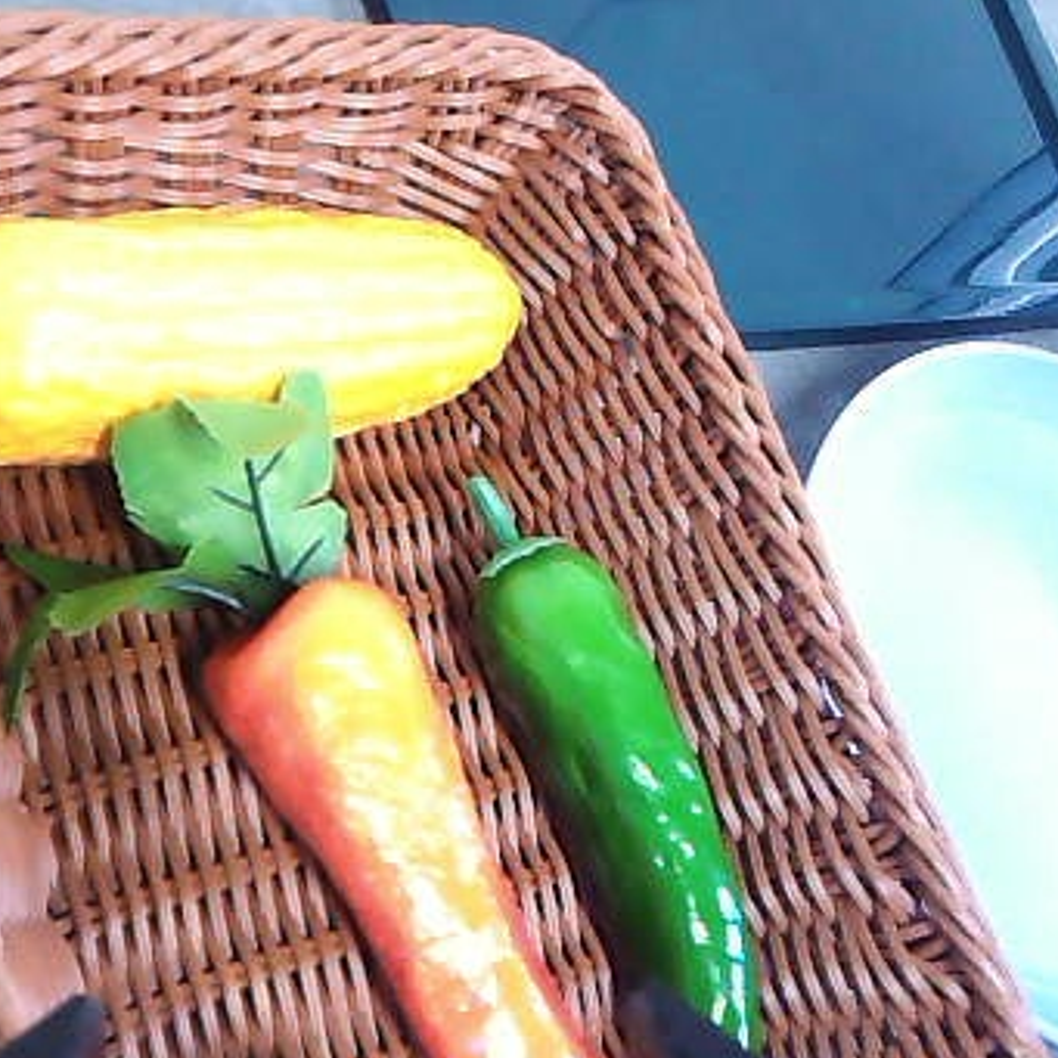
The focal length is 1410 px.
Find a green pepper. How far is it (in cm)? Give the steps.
Location: (572, 665)
Edge pixels: (549, 792), (685, 731)
Apparent size = √((685 - 549)² + (792 - 731)²) = 149 px
Physical size ≈ 3.1 cm
Distance from the camera = focal length × physical size / apparent size = 1410 × 3.1 / 149 = 29.3 cm
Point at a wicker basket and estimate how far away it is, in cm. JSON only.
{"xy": [94, 851], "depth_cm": 26.6}
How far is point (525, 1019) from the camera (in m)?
0.263
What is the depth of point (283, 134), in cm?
29.0
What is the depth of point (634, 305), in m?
0.311
